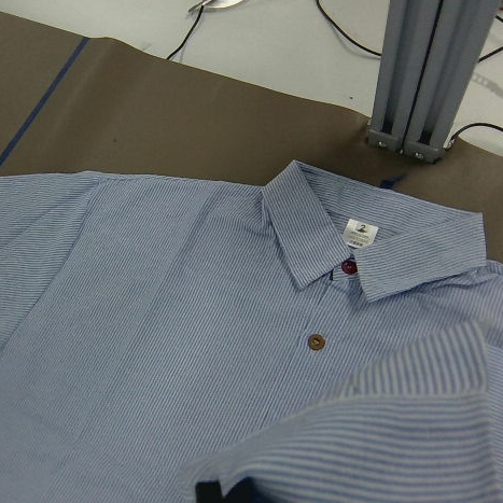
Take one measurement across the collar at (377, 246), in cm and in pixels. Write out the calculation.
Physical span ≈ 16.2 cm
Edge pixels: (271, 216), (464, 271)
Span in the image = √((464 - 271)² + (271 - 216)²) = 201 px
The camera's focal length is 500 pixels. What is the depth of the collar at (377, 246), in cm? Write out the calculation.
Depth = focal length · physical span / span in the image = 500 · 16.2 / 201 = 40.3 cm
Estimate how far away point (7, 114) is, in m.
0.607
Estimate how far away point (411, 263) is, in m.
0.411
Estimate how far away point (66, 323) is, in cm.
47.8
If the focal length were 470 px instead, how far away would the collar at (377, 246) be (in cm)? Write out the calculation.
Depth = focal length · physical span / span in the image = 470 · 16.2 / 201 = 37.9 cm
